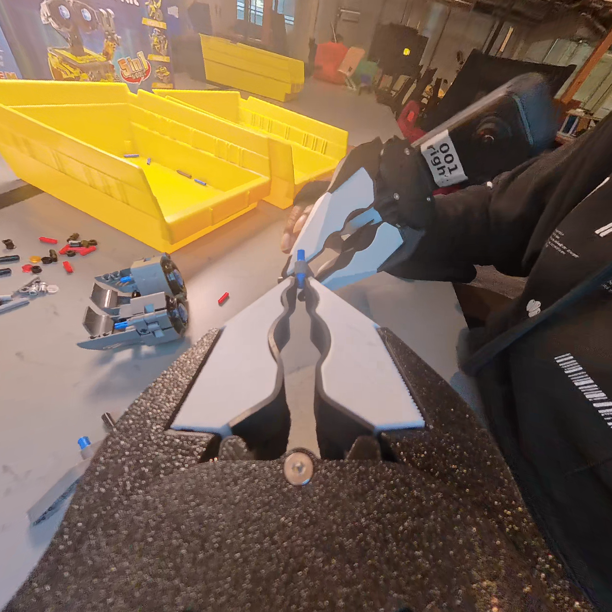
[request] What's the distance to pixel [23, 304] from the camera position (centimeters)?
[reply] 22.4 cm.
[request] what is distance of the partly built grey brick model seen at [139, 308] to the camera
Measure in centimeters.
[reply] 19.4 cm.
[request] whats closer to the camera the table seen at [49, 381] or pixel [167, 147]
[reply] The table seen at [49, 381].
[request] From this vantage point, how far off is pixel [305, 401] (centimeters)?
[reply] 21.4 cm.
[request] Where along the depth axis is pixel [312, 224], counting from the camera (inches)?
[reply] 6.6 in.
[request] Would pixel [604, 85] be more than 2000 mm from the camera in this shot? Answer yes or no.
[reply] Yes.
